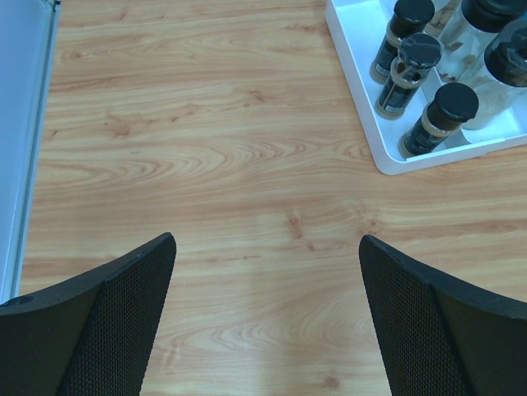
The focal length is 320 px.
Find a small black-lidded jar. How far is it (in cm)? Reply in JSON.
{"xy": [454, 106], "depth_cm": 29.7}
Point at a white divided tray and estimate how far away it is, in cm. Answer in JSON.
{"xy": [357, 22], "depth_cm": 45.5}
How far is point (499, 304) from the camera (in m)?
0.073
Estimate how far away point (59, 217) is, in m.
0.387
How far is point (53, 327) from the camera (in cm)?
6.6
